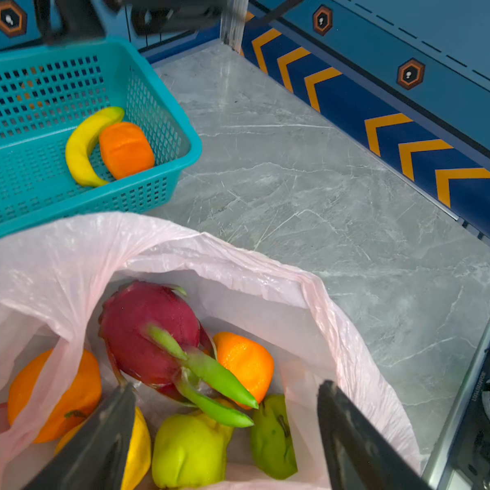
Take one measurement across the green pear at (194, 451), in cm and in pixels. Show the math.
Real size ≈ 6.3 cm
Endpoints: (154, 444), (226, 458)
Size in the image = √((226 - 154)² + (458 - 444)²) = 73 px
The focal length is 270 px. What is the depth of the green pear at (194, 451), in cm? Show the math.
Distance = focal length · real size / size in the image = 270 · 6.3 / 73 = 23.3 cm
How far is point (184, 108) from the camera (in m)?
0.52
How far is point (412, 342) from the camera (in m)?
0.37
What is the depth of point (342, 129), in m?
0.63
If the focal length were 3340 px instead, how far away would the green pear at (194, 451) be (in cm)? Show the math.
Distance = focal length · real size / size in the image = 3340 · 6.3 / 73 = 288.2 cm
